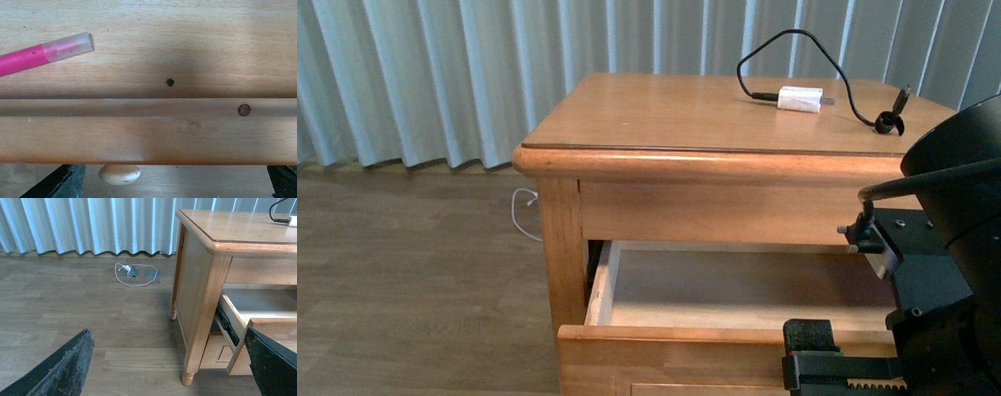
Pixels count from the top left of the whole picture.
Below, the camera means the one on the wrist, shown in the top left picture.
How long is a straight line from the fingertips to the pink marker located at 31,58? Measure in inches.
5.0 in.

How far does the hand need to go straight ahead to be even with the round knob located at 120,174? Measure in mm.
12 mm.

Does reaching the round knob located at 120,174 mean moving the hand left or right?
Left.

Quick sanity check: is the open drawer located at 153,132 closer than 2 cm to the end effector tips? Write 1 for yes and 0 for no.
0

